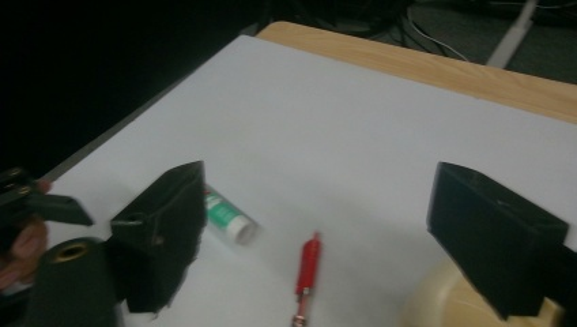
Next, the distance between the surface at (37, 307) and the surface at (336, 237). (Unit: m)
It comes to 0.255 meters.
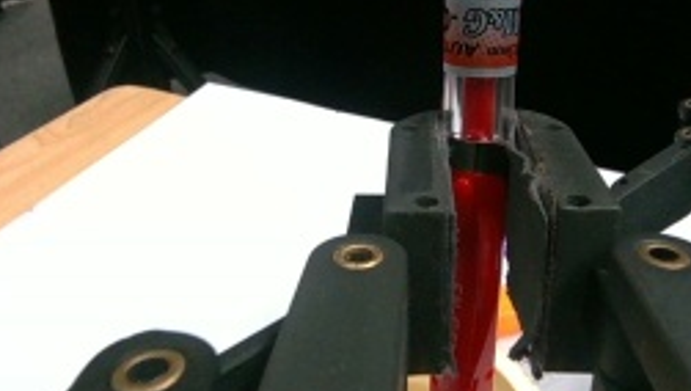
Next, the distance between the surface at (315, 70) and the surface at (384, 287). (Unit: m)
It comes to 1.163 meters.
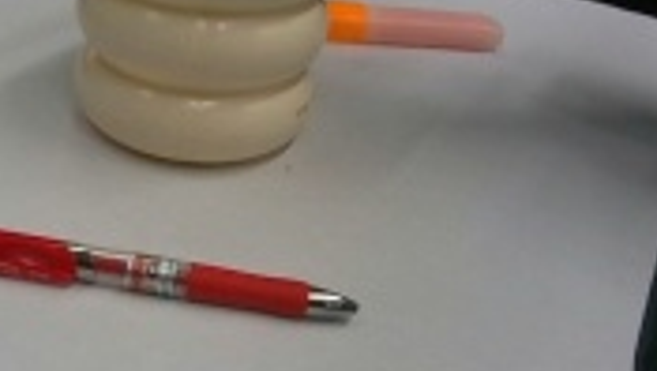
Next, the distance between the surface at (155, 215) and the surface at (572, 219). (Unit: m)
It comes to 0.169 meters.
